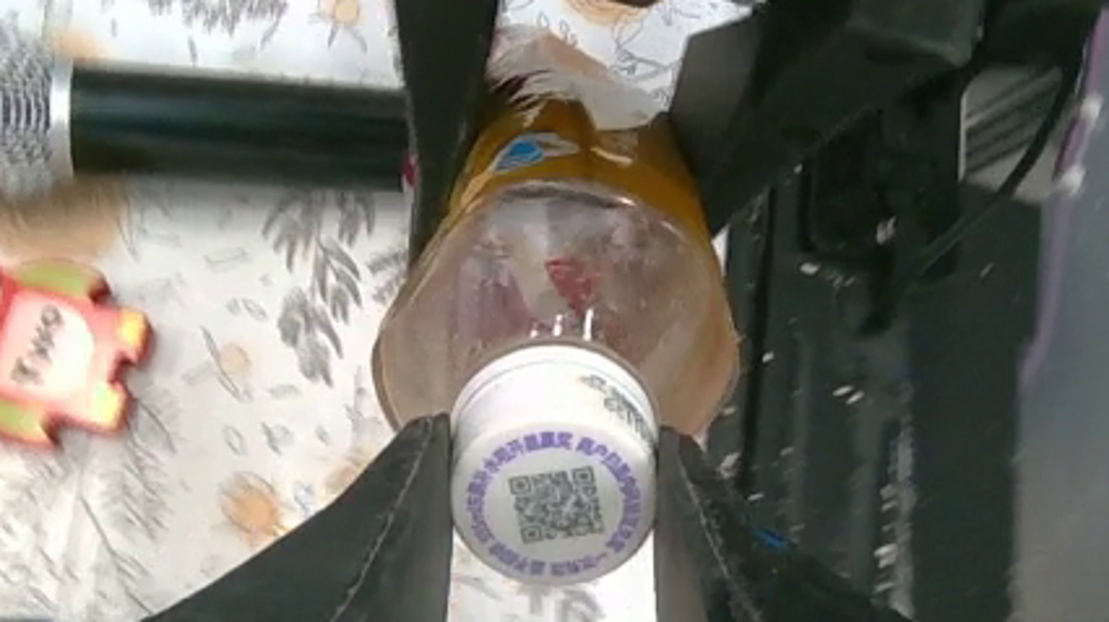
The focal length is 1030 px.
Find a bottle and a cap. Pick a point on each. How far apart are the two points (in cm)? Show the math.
Bottle: at (561, 318), depth ~ 15.9 cm
Cap: at (553, 422), depth ~ 13.4 cm
Gap in the image plane ~ 1.4 cm
Depth gap = 15.9 - 13.4 = 2.5 cm
Distance = sqrt(gap in the image plane**2 + depth gap**2) = sqrt(1.4**2 + 2.5**2) = 2.9 cm
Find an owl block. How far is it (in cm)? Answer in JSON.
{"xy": [22, 344], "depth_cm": 29.7}
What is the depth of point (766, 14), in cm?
19.3
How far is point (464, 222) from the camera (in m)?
0.169
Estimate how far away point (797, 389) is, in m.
0.398
